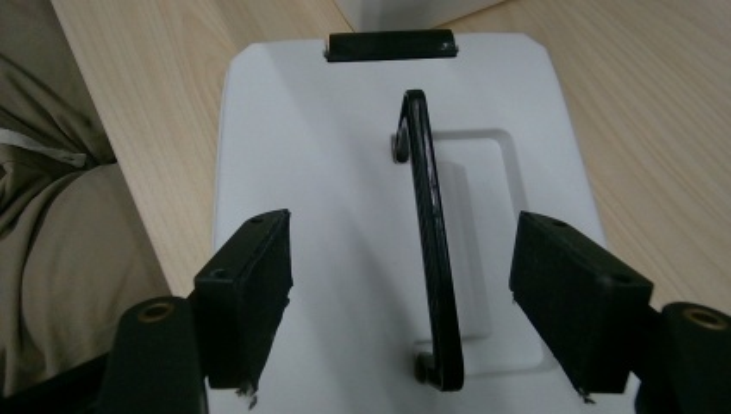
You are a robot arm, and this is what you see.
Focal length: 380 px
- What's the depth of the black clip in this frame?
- Around 19.8 centimetres.
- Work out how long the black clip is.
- I'd guess 6.8 centimetres.
